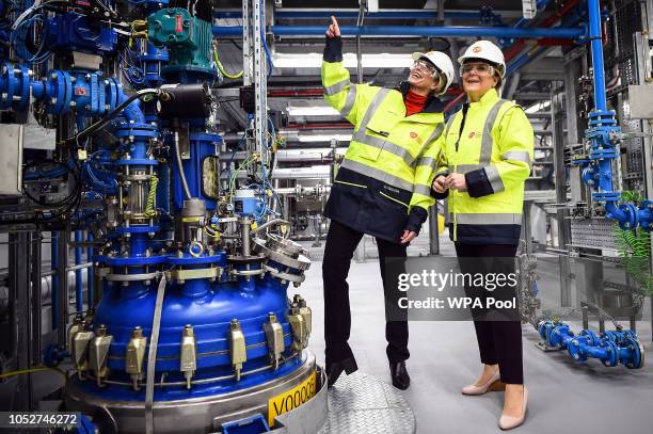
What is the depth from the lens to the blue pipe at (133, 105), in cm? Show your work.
Edges: (136, 92), (143, 123)
Actual span parallel to the image plane: about 11.7 cm
Apparent span = sqrt((143 - 136)^2 + (123 - 92)^2) = 32 px
Focal length: about 440 px
Depth = focal length * actual span / apparent span = 440 * 11.7 / 32 = 160.9 cm
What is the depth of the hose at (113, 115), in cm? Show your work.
Edges: (61, 143), (163, 91)
Actual span parallel to the image plane: about 41.3 cm
Apparent span = sqrt((163 - 61)^2 + (143 - 91)^2) = 114 px
Depth = focal length * actual span / apparent span = 440 * 41.3 / 114 = 159.4 cm
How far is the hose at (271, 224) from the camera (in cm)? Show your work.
Edges: (251, 231), (288, 222)
Actual span parallel to the image plane: about 16.5 cm
Apparent span = sqrt((288 - 251)^2 + (231 - 222)^2) = 38 px
Depth = focal length * actual span / apparent span = 440 * 16.5 / 38 = 191.1 cm
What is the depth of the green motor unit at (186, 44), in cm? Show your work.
Edges: (181, 7), (181, 83)
Actual span parallel to the image plane: about 31.4 cm
Apparent span = 83 - 7 = 76 px
Depth = focal length * actual span / apparent span = 440 * 31.4 / 76 = 181.8 cm
